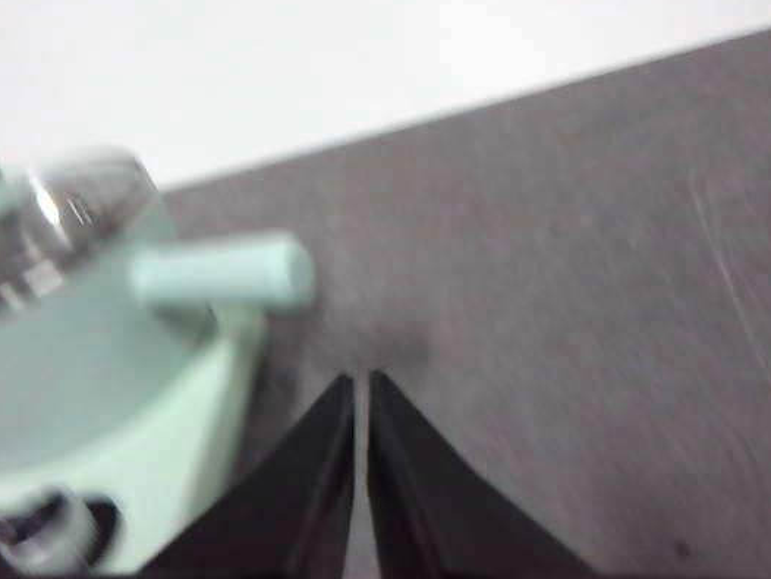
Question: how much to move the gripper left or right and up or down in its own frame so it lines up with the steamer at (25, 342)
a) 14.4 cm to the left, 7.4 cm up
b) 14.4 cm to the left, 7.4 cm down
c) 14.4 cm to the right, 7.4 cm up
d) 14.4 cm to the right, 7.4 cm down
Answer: b) 14.4 cm to the left, 7.4 cm down

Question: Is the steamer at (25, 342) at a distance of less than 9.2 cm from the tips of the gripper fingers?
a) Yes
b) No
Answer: b) No

